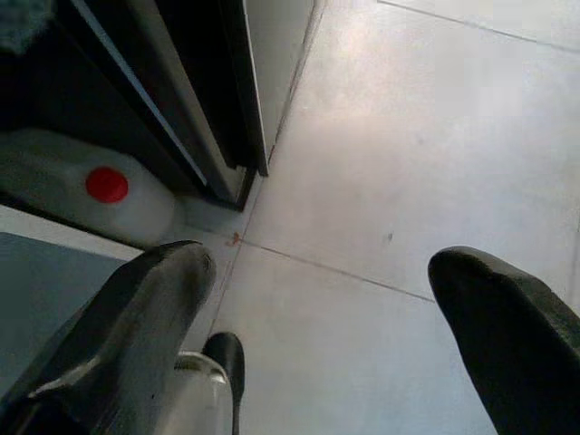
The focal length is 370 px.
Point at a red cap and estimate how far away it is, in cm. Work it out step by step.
Position in the image: (109, 187)
Endpoints: (106, 167), (106, 203)
Apparent size = 203 - 167 = 36 px
Real size: about 4.4 cm
Distance from the camera = focal length * real size / apparent size = 370 * 4.4 / 36 = 45.2 cm
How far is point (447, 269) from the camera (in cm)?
9.7
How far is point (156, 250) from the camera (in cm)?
8.7
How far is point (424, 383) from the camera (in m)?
0.618
